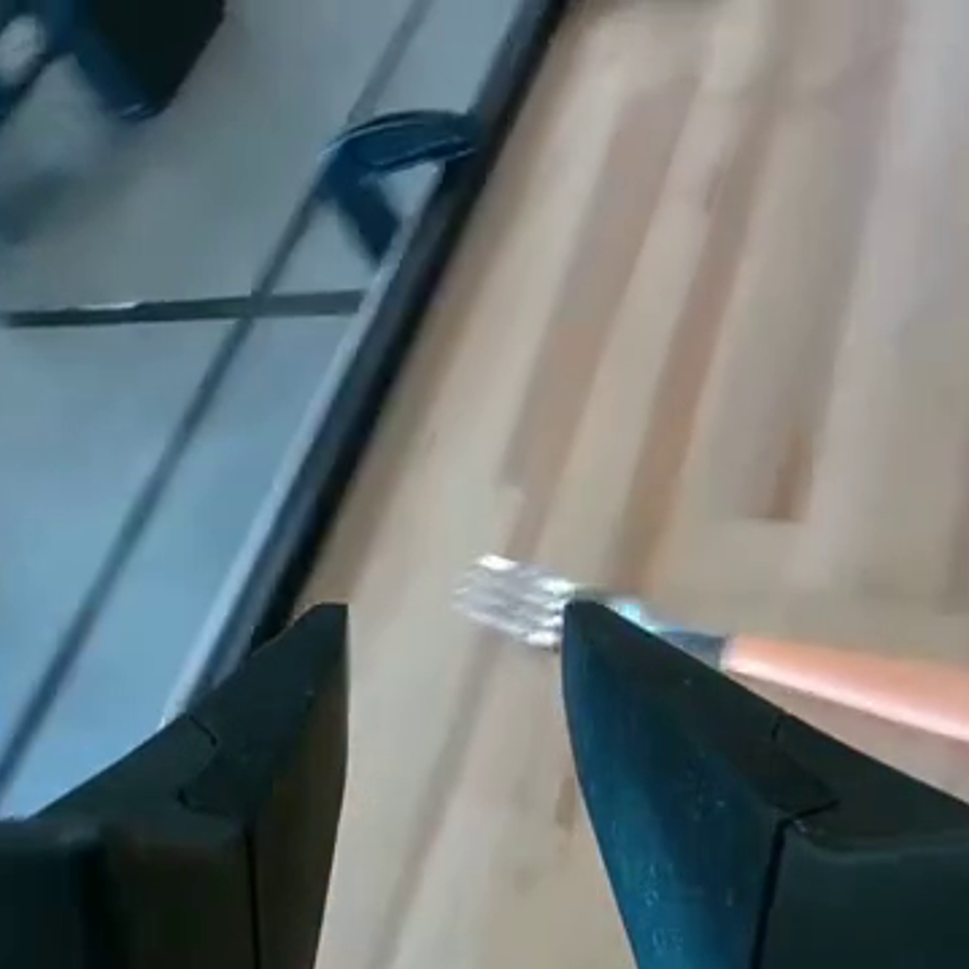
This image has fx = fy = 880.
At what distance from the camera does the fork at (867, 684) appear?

About 0.238 metres.

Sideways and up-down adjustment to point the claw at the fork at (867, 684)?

Right: 0.122 metres; down: 0.075 metres.

